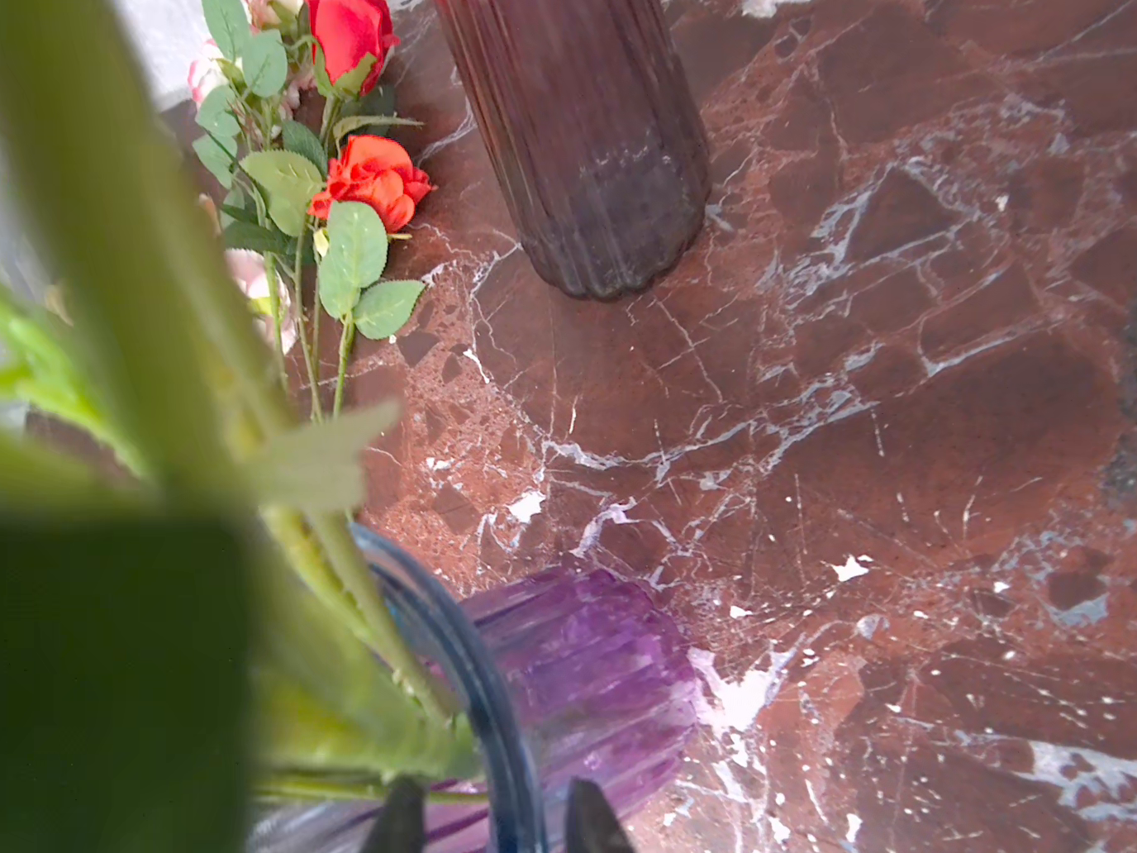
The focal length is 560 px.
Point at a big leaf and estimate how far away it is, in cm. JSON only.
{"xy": [358, 240], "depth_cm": 36.2}
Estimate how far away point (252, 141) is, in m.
0.420
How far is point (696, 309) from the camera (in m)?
0.297
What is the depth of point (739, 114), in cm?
30.4
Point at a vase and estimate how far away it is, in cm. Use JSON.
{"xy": [573, 78], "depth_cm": 19.7}
